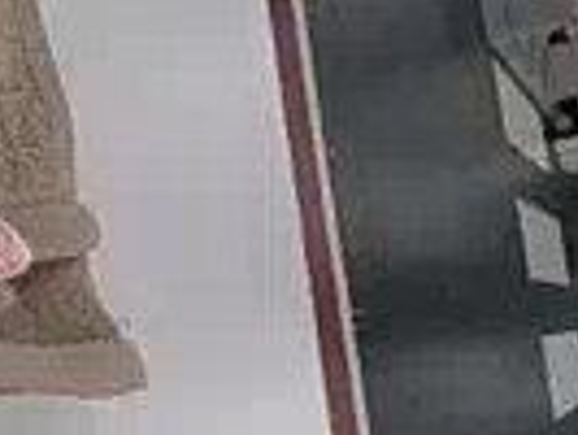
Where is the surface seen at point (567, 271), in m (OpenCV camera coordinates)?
(2.159, 0.452, 7.886)

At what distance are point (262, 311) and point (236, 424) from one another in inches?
2.47

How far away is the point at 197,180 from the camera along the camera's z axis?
39.4cm

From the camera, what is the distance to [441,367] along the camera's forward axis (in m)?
4.025

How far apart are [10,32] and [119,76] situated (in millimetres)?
64

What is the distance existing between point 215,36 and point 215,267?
0.114 meters

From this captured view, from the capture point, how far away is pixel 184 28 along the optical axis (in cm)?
41.2

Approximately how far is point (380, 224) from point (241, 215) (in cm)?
324.3

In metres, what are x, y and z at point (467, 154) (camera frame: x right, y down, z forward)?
(0.929, -0.327, 5.344)

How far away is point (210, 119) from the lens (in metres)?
0.418

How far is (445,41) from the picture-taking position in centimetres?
536.9

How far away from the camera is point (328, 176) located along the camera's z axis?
10.489ft

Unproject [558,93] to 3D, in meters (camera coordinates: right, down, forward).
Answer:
(2.188, -1.007, 8.405)

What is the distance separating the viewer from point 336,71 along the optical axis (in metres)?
3.526

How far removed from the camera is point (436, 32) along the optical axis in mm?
5255

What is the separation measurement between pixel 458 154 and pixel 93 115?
4878 millimetres

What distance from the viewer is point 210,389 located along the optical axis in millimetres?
370
